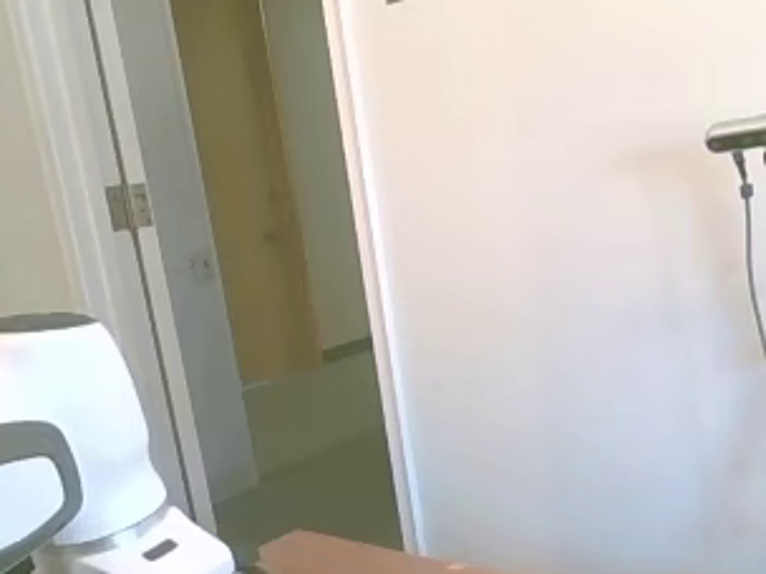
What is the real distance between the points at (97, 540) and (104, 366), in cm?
10.4
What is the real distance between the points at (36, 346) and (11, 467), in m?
0.07
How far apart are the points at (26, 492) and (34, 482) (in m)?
0.007
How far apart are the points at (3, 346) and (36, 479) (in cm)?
7.9
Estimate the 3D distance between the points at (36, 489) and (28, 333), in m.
0.09
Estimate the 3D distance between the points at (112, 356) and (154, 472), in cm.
8.2
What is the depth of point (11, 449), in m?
0.53
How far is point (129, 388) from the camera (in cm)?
60.0
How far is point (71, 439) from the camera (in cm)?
56.1
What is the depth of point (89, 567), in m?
0.59
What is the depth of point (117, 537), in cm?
59.8
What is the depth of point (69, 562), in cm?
59.8
